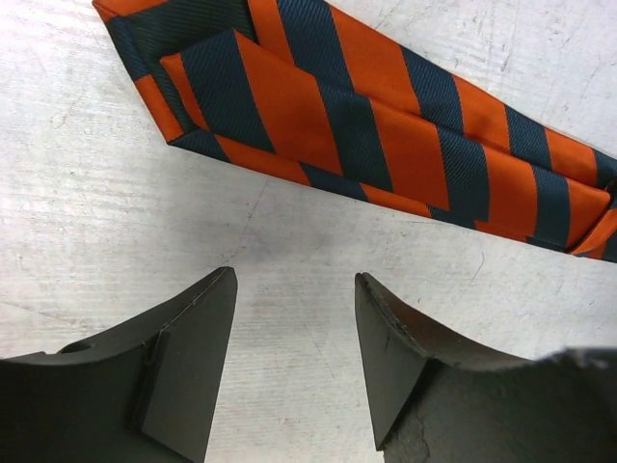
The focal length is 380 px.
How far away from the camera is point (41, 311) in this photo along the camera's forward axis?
0.16 metres

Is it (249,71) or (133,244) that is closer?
(249,71)

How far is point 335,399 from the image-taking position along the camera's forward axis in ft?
0.75

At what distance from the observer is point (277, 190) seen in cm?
16.4

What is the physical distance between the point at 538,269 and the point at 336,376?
0.14 metres

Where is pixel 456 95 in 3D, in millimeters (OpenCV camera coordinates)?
(64, -60, 162)

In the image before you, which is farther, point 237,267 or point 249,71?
point 237,267

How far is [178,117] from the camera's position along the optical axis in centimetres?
13.9

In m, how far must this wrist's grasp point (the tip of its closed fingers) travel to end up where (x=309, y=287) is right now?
0.04

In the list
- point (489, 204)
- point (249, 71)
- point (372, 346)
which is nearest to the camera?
point (372, 346)

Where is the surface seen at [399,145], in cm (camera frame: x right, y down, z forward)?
(4.0, -3.9, 16.1)

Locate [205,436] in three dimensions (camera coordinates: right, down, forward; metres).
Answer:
(-0.030, 0.060, 0.113)

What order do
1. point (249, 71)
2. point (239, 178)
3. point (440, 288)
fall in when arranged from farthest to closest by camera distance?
1. point (440, 288)
2. point (239, 178)
3. point (249, 71)

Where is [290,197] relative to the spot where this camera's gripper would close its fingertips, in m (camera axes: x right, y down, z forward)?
(-0.002, -0.034, 0.017)

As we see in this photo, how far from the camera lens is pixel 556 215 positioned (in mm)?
196

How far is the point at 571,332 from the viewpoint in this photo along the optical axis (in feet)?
0.85

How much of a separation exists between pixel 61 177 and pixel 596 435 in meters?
0.16

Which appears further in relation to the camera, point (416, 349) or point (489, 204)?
point (489, 204)

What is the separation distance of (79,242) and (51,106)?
0.173ft

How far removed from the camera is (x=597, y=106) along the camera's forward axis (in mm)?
185

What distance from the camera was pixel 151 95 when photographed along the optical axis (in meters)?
0.13

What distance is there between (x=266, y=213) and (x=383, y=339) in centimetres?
8.8

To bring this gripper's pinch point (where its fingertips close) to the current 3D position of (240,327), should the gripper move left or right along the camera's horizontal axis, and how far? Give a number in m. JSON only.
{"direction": "left", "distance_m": 0.028}

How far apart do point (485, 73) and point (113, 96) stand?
15.2 centimetres

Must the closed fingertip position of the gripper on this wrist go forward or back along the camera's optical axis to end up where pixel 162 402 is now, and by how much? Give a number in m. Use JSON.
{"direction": "back", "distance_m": 0.070}

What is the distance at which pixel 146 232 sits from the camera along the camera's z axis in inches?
6.21

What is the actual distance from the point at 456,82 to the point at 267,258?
0.369 ft
